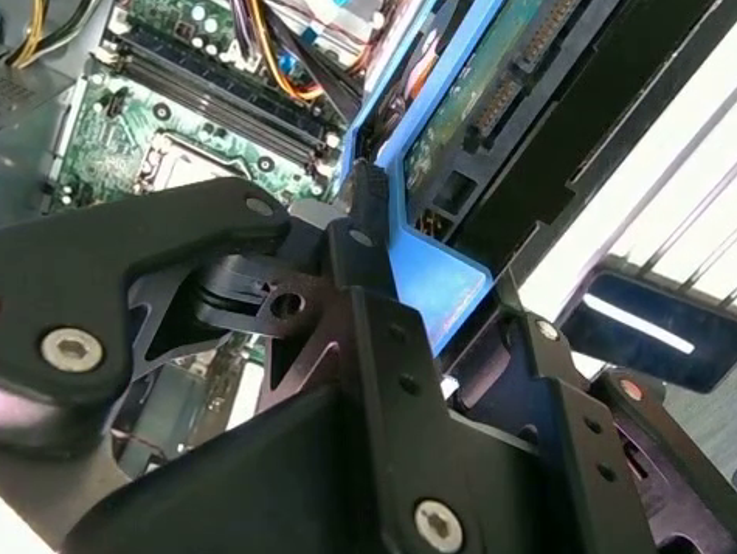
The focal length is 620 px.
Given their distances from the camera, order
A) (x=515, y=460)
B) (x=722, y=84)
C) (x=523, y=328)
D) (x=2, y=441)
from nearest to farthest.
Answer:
(x=2, y=441) → (x=515, y=460) → (x=523, y=328) → (x=722, y=84)

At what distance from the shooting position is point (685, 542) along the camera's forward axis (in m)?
0.102

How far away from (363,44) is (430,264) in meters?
0.235

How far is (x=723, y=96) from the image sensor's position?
405 mm

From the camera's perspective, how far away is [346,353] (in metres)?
0.089

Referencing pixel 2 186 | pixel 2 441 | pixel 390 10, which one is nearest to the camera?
pixel 2 441

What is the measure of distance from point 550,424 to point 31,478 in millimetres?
71

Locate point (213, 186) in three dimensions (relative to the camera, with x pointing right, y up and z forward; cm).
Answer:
(-2.8, 1.6, 11.0)

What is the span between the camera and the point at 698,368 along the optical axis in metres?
0.512

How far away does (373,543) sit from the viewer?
0.064 m

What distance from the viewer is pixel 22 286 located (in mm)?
73

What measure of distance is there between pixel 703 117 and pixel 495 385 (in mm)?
374

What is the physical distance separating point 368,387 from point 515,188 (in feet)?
0.250

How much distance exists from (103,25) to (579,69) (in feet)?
1.140

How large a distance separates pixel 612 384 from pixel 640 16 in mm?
73

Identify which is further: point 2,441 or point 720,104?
point 720,104

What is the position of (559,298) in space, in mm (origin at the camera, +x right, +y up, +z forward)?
(153, -17, 491)

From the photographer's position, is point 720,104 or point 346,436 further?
point 720,104

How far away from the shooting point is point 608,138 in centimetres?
13.1

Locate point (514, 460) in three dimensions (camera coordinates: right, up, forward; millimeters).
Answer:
(21, -27, 90)

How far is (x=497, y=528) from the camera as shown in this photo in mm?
77

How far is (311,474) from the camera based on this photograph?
0.073 m

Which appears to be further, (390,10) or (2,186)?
(2,186)
